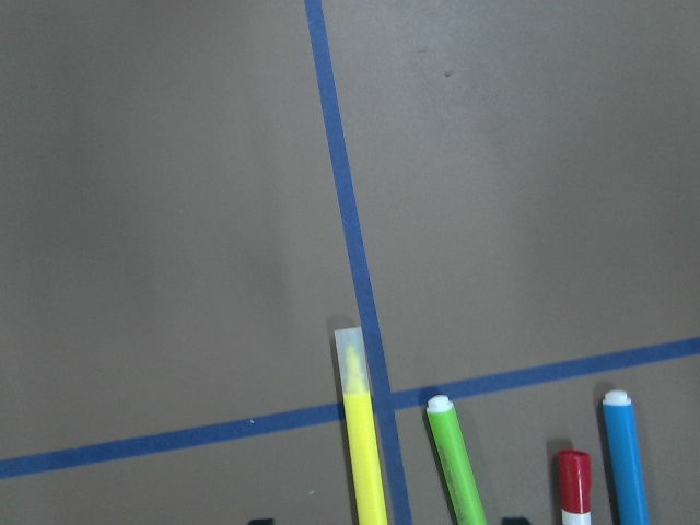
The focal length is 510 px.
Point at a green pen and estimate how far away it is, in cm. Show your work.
Pixel: (443, 420)
Endpoints: (442, 465), (467, 458)
Size in pixels = √((467 − 442)² + (465 − 458)²) = 26 px
Physical size ≈ 1.4 cm
Depth = focal length × physical size / size in pixels = 510 × 1.4 / 26 = 27.5 cm
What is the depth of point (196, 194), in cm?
29.5
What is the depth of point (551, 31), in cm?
31.9
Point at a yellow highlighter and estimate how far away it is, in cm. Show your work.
Pixel: (348, 338)
Endpoints: (347, 429), (374, 425)
Size in pixels = √((374 − 347)² + (429 − 425)²) = 27 px
Physical size ≈ 1.5 cm
Depth = focal length × physical size / size in pixels = 510 × 1.5 / 27 = 28.3 cm
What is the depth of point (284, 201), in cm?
29.8
